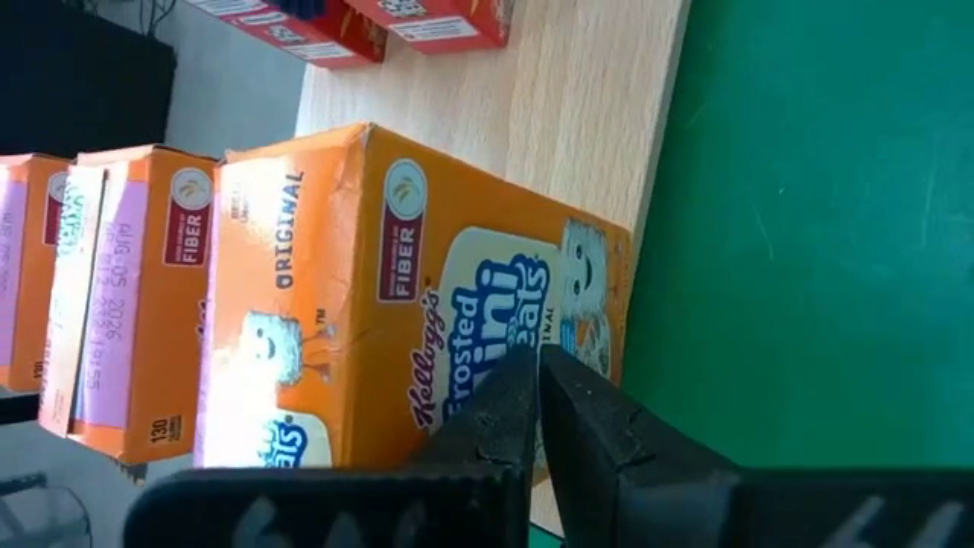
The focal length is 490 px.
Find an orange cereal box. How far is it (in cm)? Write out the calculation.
Location: (32, 172)
Opposite edges: (34, 154), (34, 390)
Size in pixels = 390 - 154 = 236 px
Physical size: about 7.0 cm
Depth = focal length * physical size / size in pixels = 490 * 7.0 / 236 = 14.5 cm
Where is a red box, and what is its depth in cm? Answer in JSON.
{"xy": [337, 40], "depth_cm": 21.3}
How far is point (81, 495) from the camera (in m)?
2.130
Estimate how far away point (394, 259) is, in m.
0.076
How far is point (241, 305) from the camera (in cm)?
7.9
